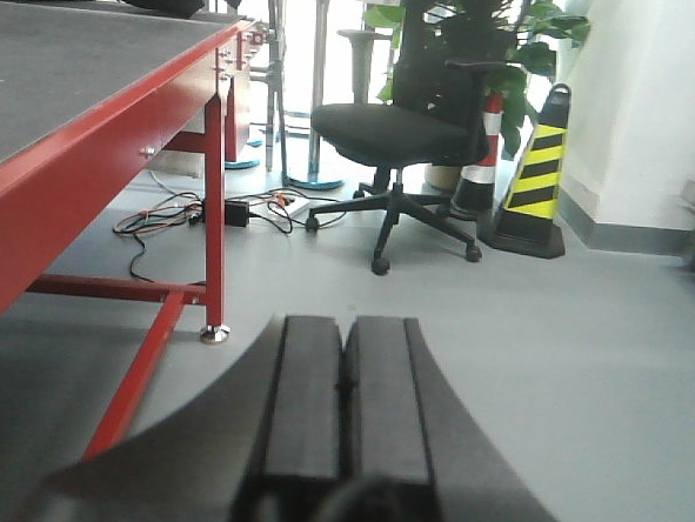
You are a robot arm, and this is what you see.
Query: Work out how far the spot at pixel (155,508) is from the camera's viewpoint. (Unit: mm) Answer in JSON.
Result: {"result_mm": 61}
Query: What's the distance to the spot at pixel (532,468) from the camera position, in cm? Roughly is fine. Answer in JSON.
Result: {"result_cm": 127}
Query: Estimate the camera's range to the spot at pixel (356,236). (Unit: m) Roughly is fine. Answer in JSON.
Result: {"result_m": 2.20}
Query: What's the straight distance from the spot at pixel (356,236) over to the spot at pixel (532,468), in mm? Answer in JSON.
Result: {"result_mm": 1122}
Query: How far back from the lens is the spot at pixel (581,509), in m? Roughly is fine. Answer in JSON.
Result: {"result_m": 1.19}
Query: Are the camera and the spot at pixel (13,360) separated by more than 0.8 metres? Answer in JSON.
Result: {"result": true}
